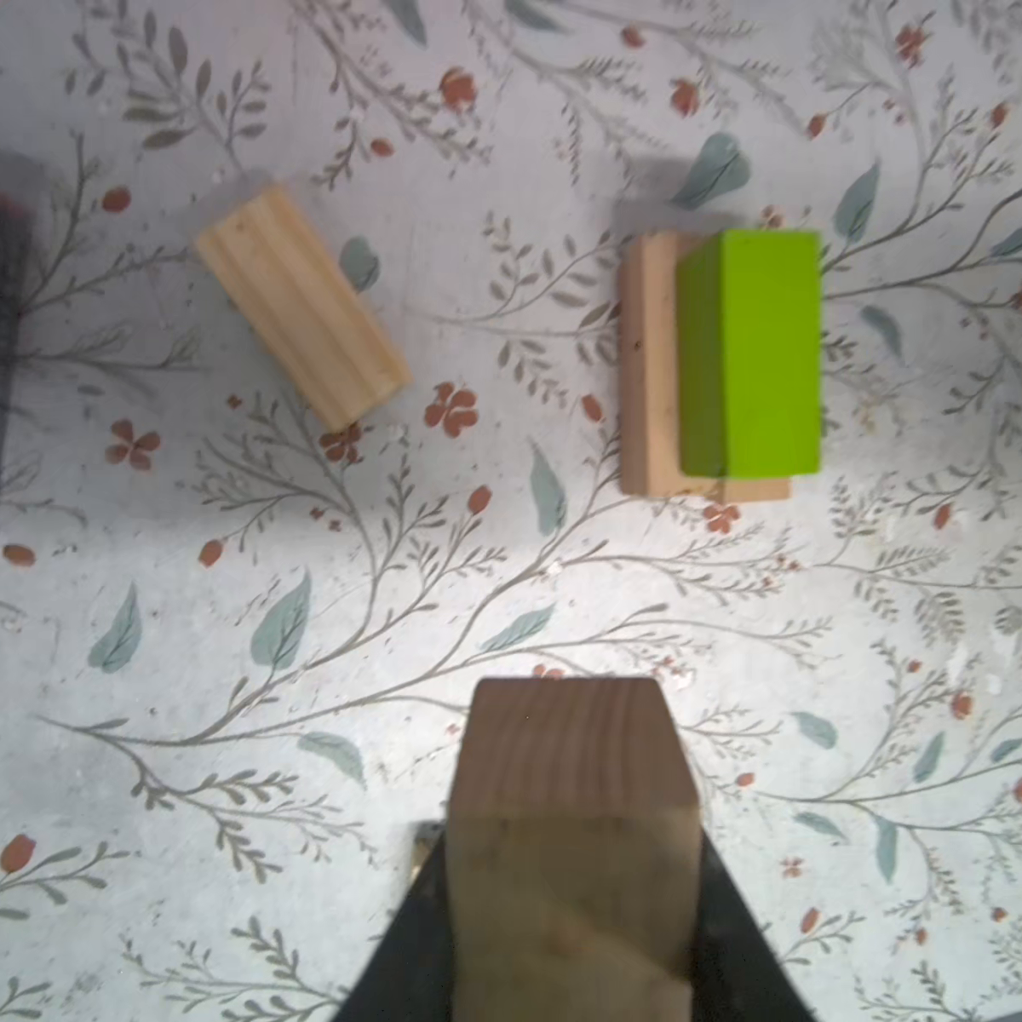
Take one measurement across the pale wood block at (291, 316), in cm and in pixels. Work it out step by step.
Physical span ≈ 2.8 cm
Edge pixels: (261, 339), (345, 279)
Apparent span = √((345 − 261)² + (339 − 279)²) = 103 px
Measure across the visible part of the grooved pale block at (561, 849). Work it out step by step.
Physical span ≈ 2.9 cm
Edge pixels: (447, 849), (700, 849)
Apparent span = 700 − 447 = 253 px
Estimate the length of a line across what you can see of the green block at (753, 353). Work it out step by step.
Physical span ≈ 3.8 cm
Edge pixels: (678, 354), (819, 353)
Apparent span = √((819 − 678)² + (354 − 353)²) = 141 px
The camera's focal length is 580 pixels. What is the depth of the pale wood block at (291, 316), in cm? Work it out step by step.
Distance = focal length × physical span / apparent span = 580 × 2.8 / 103 = 15.8 cm
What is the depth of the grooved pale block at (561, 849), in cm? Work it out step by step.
Distance = focal length × physical span / apparent span = 580 × 2.9 / 253 = 6.6 cm
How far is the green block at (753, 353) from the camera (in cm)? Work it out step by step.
Distance = focal length × physical span / apparent span = 580 × 3.8 / 141 = 15.6 cm
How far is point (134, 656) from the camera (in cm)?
17.5
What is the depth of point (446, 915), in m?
0.07
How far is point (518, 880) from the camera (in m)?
0.07
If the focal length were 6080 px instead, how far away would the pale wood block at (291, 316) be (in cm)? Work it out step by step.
Distance = focal length × physical span / apparent span = 6080 × 2.8 / 103 = 165.3 cm
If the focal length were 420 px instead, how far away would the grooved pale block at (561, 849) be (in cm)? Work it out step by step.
Distance = focal length × physical span / apparent span = 420 × 2.9 / 253 = 4.8 cm
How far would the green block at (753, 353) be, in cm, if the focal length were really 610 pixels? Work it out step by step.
Distance = focal length × physical span / apparent span = 610 × 3.8 / 141 = 16.4 cm
